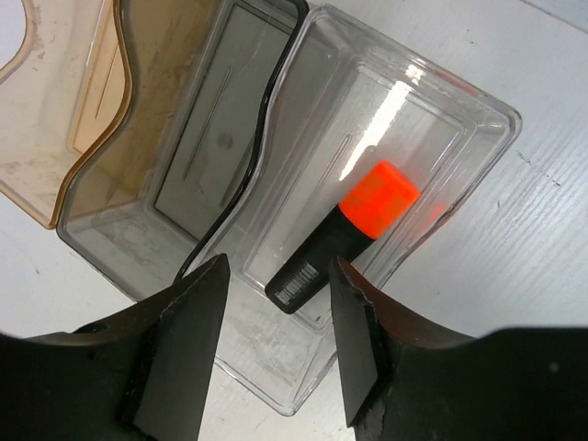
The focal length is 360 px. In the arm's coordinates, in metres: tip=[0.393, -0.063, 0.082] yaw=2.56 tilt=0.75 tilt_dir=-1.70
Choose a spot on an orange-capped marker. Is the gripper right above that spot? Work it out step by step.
Orange-capped marker: at (384, 193)
Where the gripper would land: (313, 240)
Error right in the image ~ 0.035 m
Error up in the image ~ 0.027 m
Image right, in the arm's axes = (cos(yaw), sin(yaw)) = (cos(2.56), sin(2.56)) = (-0.836, 0.549)
Image up, in the arm's axes = (-sin(yaw), cos(yaw)) = (-0.549, -0.836)
Move = error right * image right + error up * image up = 0.035 * (-0.836, 0.549) + 0.027 * (-0.549, -0.836) = (-0.044, -0.003) m
Target = tip + move = (0.393, -0.063) + (-0.044, -0.003) = (0.349, -0.066) m
Distance to move = sqrt((-0.044)**2 + (-0.003)**2) = 0.044 m
Lined up (within 0.02 m)? 0.044 >= 0.02, so no
